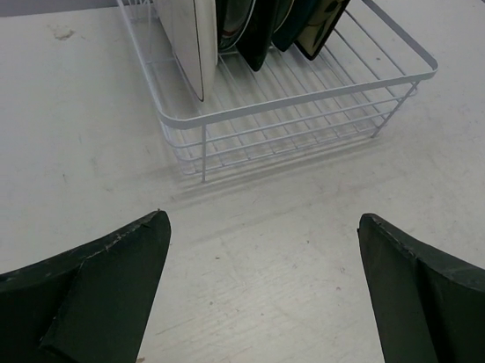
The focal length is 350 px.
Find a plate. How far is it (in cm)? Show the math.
Pixel: (313, 46)
Endpoints: (318, 1), (340, 14)
Span in the image = √((340 − 318)² + (14 − 1)²) = 26 px
Physical span ≈ 3.4 cm
Depth = focal length × physical span ÷ span in the image = 350 × 3.4 ÷ 26 = 45.8 cm
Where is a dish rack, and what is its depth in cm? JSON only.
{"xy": [296, 123], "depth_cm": 45.3}
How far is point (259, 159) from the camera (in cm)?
41.0
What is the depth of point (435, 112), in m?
0.516
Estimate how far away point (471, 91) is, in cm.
56.3
